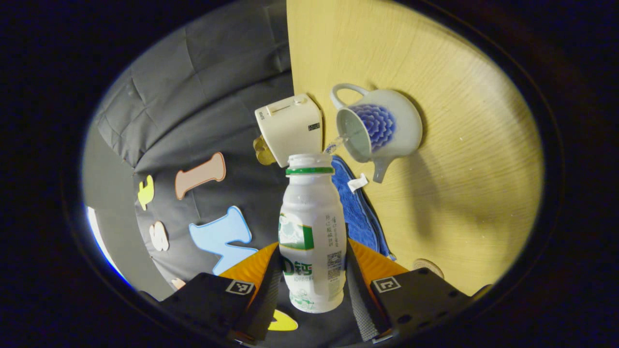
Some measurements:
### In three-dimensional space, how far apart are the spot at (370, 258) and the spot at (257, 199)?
About 52.5 cm.

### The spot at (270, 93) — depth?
About 57.5 cm.

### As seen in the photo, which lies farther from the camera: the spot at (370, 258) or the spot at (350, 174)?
The spot at (350, 174).

